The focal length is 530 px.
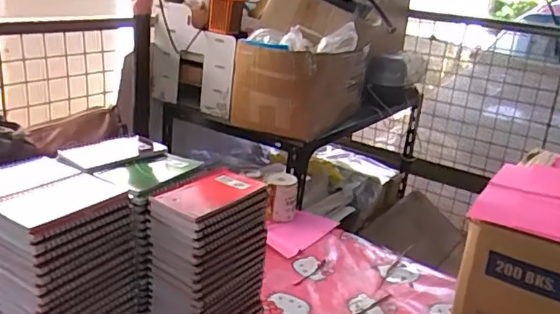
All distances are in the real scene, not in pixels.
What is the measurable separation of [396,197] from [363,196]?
0.300 m

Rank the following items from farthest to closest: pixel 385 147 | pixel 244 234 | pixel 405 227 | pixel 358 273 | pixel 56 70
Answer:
pixel 385 147 > pixel 405 227 > pixel 56 70 > pixel 358 273 > pixel 244 234

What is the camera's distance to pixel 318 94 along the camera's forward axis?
1.218 m

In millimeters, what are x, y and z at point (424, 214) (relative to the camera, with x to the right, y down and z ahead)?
(519, 208, 1886)

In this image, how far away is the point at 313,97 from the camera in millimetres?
1219

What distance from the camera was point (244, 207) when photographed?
0.659 m

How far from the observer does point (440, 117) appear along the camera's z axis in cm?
189.7

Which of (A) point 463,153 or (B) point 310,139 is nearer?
(B) point 310,139

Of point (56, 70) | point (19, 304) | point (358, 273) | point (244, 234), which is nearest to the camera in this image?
point (19, 304)

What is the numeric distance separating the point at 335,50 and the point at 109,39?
0.582 meters

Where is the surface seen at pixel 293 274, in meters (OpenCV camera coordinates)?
(0.026, 0.224, 1.008)

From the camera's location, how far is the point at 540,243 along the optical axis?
1.936ft

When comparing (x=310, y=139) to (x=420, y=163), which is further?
(x=420, y=163)

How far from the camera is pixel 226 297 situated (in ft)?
2.199

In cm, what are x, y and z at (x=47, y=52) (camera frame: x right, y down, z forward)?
(-53.4, -23.9, 120.3)

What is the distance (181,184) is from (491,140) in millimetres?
1445

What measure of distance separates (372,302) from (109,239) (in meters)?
0.513

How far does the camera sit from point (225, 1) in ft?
4.346

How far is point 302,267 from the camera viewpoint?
1041 mm

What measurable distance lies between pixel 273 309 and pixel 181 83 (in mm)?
746

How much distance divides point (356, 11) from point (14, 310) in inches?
39.01

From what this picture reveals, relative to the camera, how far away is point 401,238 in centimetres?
176.9
